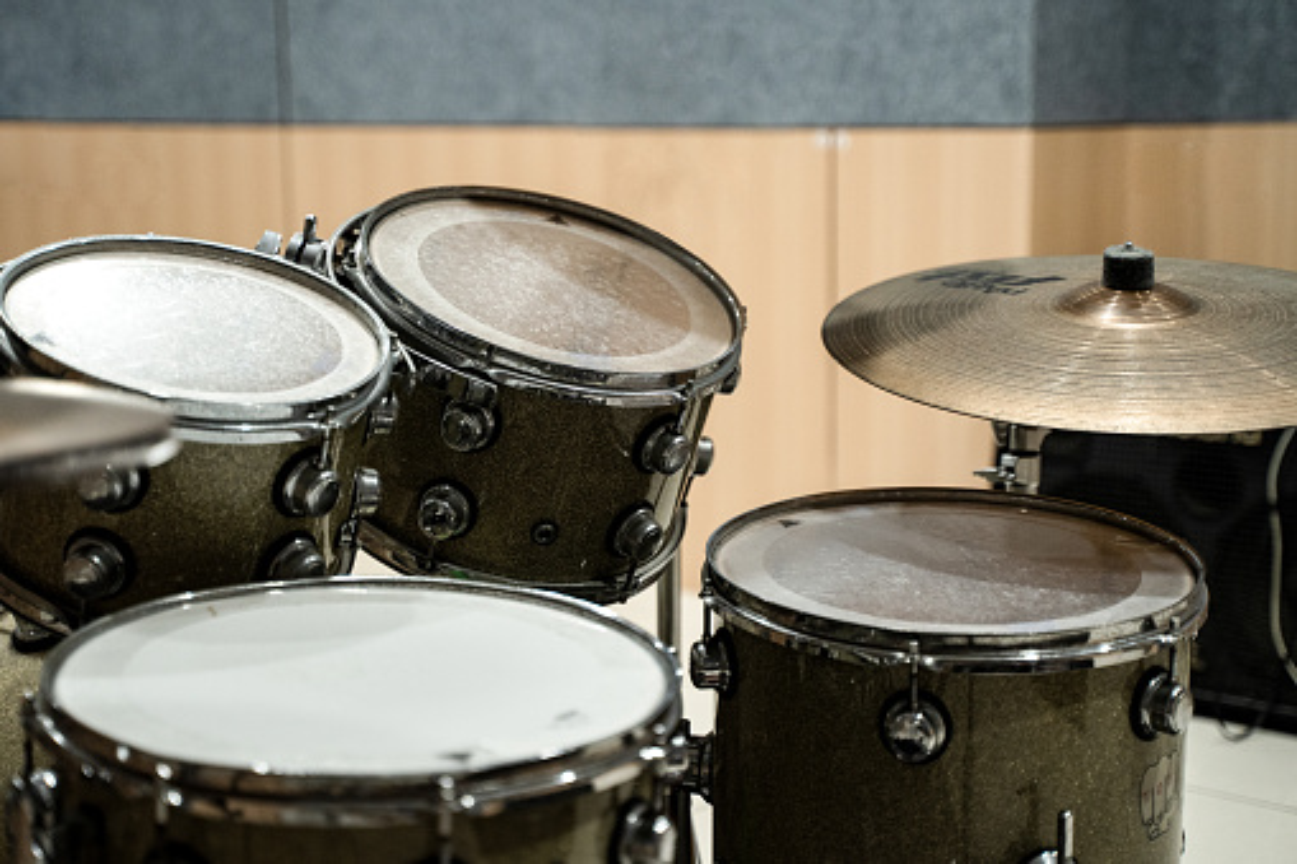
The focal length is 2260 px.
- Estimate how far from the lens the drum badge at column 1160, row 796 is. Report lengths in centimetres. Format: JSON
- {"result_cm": 158.7}
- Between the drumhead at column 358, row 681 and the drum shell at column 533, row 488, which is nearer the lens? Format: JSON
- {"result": "drumhead"}
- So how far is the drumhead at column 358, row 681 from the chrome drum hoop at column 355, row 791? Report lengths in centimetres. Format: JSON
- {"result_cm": 12.3}
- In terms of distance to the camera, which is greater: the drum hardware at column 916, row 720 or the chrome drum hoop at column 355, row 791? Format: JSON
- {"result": "drum hardware"}
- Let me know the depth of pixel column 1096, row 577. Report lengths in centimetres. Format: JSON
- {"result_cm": 163.8}
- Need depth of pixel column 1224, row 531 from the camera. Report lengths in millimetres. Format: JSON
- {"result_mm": 2280}
